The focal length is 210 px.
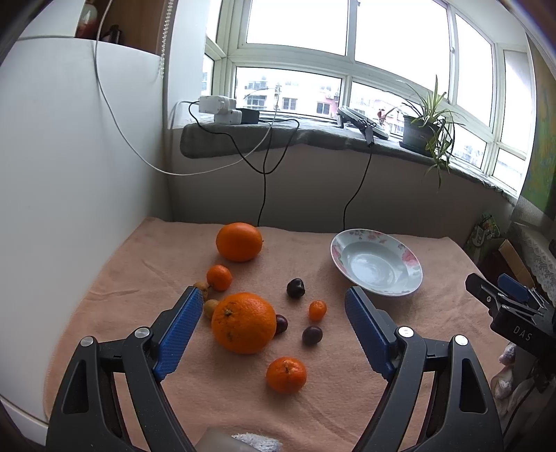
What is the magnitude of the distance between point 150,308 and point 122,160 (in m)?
0.273

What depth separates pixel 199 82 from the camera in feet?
1.937

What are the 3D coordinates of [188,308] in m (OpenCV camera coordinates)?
(-0.042, 0.038, 0.094)

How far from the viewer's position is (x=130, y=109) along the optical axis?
11.50 inches

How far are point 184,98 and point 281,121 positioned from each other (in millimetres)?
303

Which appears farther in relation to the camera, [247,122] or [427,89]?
[427,89]

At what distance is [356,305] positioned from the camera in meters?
0.097

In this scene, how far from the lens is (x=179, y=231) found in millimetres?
409

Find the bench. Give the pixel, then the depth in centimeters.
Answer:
[348,399], 16.7 centimeters

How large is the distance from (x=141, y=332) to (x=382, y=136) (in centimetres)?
91.0

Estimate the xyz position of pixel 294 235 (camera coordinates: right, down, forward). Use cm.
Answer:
(4.2, 0.9, 43.1)

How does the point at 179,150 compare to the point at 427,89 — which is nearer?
the point at 179,150

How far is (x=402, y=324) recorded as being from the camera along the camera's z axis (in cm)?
25.2

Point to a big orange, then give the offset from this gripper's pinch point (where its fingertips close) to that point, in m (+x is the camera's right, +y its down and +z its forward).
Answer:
(244, 322), offset (-0.030, 0.058, 0.071)

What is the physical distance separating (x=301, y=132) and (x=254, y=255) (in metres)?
0.316

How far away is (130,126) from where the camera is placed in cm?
31.1

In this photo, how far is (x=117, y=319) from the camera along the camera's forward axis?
216 mm

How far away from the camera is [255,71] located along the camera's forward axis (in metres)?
0.986
